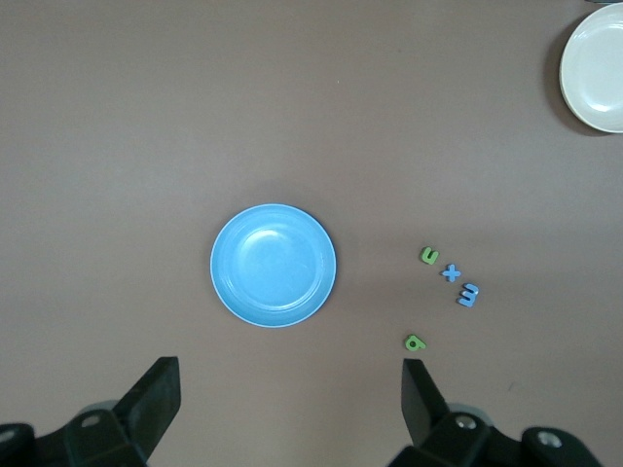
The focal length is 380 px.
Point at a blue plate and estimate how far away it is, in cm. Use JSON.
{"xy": [274, 253], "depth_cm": 61.8}
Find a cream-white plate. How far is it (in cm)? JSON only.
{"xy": [591, 63], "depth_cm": 60.3}
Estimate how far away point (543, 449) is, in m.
0.09
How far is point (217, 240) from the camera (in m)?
0.59
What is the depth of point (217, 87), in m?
0.59
